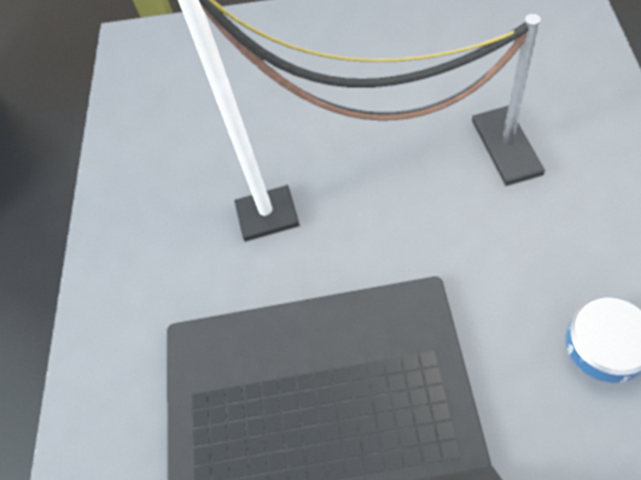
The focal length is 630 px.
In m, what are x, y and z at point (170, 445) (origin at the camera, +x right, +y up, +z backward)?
(-0.154, -0.212, -0.659)

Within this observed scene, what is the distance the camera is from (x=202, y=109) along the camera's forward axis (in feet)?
2.98

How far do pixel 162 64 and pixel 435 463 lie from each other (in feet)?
2.27

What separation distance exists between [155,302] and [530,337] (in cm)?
43.3

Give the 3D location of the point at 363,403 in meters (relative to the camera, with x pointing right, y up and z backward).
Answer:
(0.045, -0.169, -0.655)

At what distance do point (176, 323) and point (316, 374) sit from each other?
0.17 metres

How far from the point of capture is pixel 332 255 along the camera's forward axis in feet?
2.50

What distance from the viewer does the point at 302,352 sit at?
2.270 ft

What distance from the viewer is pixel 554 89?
33.42 inches

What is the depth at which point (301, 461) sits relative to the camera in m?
0.63

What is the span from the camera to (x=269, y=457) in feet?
2.10

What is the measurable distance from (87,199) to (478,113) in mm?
530

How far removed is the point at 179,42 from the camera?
0.98m

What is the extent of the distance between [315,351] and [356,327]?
5.2cm

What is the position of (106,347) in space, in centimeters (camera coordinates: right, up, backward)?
(-24.5, -12.4, -73.7)

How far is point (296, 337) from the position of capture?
0.70 m

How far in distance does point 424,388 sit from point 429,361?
0.100 ft

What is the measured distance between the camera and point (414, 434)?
63.2cm
